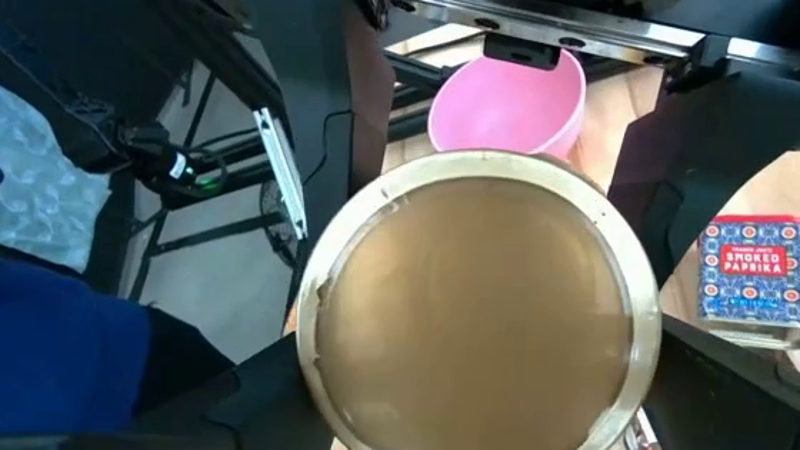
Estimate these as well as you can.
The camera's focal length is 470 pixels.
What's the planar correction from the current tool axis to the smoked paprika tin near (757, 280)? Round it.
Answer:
Right by 19 centimetres / down by 7 centimetres.
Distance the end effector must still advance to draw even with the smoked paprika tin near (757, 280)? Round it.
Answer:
Approximately 18 centimetres.
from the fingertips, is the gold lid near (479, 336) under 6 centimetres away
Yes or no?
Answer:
Yes.
